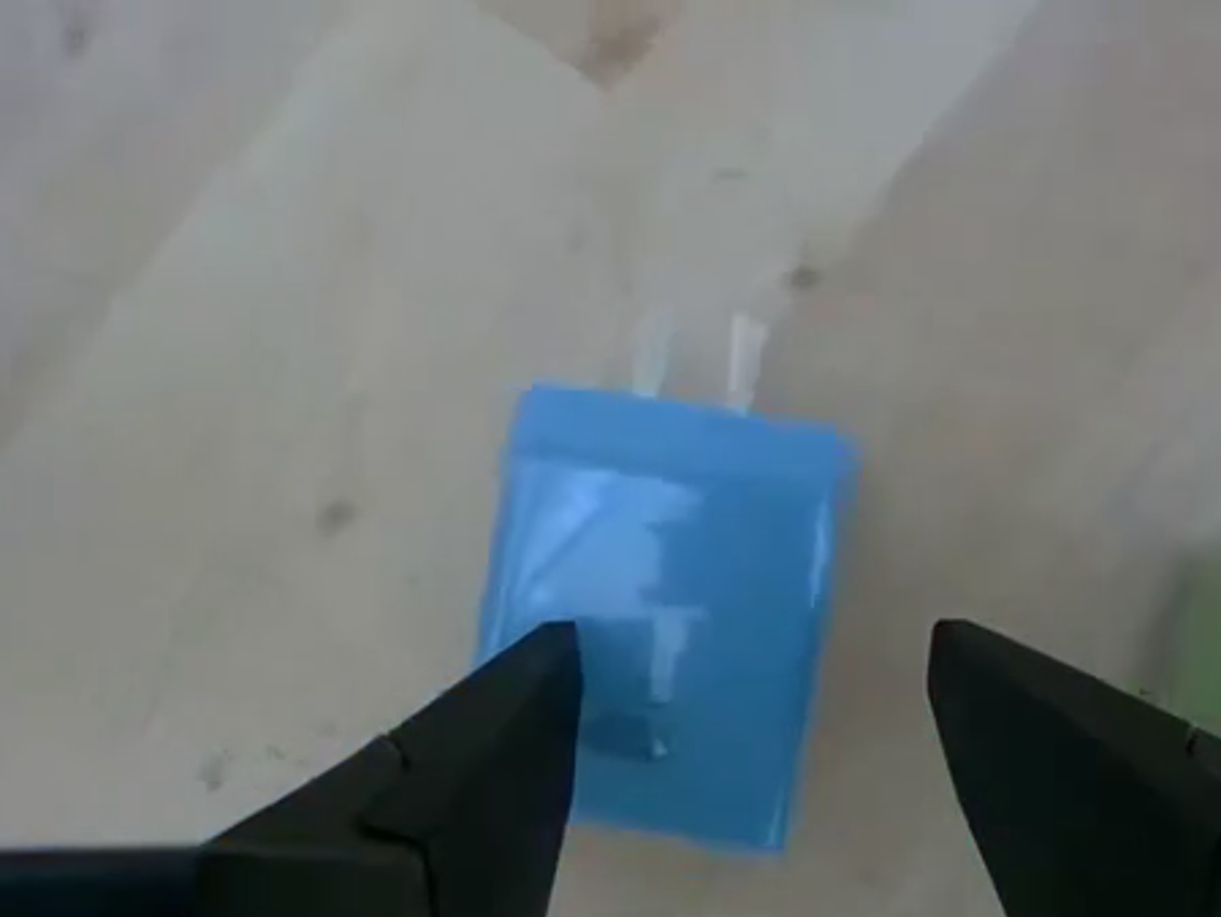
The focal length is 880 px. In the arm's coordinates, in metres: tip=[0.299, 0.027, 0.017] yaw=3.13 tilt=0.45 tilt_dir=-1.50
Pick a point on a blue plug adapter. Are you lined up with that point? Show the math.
Blue plug adapter: at (663, 611)
Going straight down, the gripper lands at: (748, 646)
Gap right in the image ≈ -0.011 m
Gap up in the image ≈ 0.005 m
Image right, in the arm's axes = (cos(yaw), sin(yaw)) = (cos(3.13), sin(3.13)) = (-1.000, 0.012)
Image up, in the arm's axes = (-sin(yaw), cos(yaw)) = (-0.012, -1.000)
Move = gap right × image right + gap up × image up = -0.011 × (-1.000, 0.012) + 0.005 × (-0.012, -1.000) = (0.011, -0.005) m
New position = tip + move = (0.299, 0.027) + (0.011, -0.005) = (0.310, 0.022) m
Length of the move = √(0.011² + (-0.005)²) = 0.012 m
Lined up (within 0.02 m)? 0.012 < 0.02, so yes
